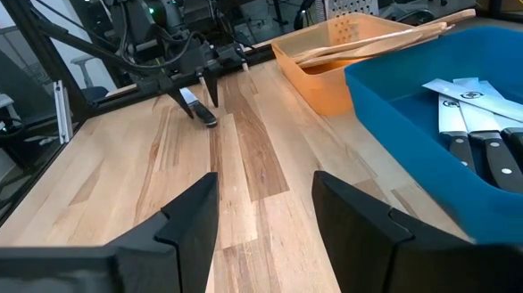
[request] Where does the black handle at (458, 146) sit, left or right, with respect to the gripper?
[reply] I'd say right.
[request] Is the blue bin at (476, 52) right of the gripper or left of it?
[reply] My answer: right.
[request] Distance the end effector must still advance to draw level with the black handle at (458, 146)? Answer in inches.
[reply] 6.3 inches more.
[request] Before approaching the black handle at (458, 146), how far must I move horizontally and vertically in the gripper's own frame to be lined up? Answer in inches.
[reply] Move 7.8 inches to the right and 2.2 inches down.
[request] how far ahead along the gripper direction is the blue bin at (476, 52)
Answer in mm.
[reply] Close to 284 millimetres.
